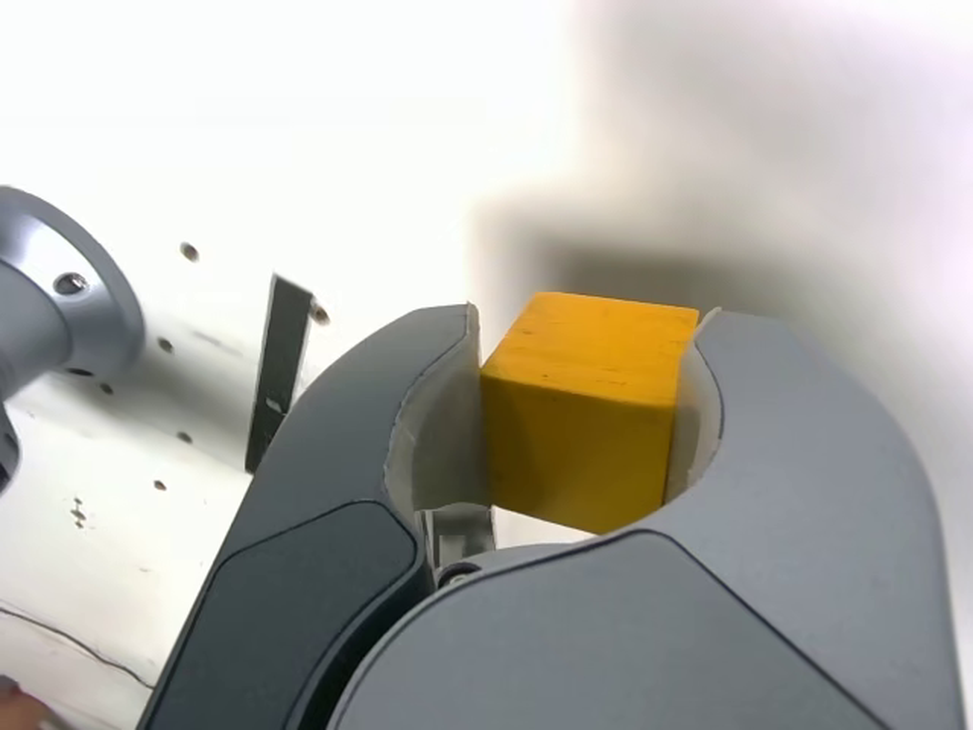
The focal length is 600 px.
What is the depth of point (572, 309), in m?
0.142
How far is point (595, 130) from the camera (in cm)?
18.7
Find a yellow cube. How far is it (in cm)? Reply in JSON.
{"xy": [584, 412], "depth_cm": 11.4}
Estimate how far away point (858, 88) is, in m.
0.162
